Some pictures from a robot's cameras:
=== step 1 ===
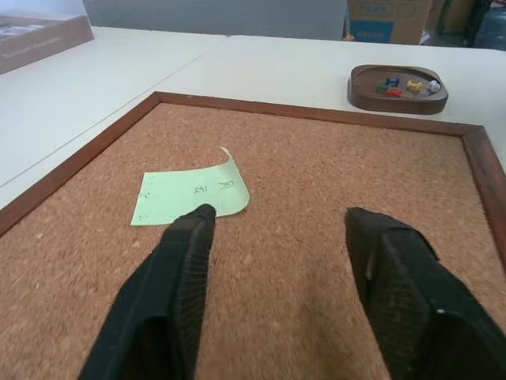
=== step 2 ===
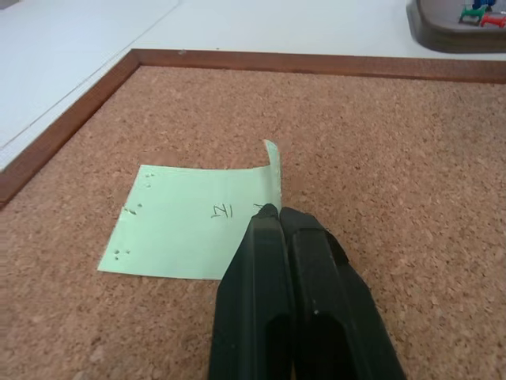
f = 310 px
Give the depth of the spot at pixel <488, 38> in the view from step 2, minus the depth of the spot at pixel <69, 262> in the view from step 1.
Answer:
2.8 cm
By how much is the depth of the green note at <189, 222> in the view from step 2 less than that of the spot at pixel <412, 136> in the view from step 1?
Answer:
11.8 cm
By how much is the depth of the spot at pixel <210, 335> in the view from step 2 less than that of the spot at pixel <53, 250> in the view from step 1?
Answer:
7.4 cm
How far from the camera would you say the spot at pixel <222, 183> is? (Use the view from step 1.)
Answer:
20.1 cm
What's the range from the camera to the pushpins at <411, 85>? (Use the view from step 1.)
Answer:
30.5 cm
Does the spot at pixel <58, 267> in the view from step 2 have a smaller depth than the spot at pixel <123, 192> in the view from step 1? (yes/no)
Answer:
Yes
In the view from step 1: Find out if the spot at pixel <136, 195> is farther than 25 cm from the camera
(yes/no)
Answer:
No
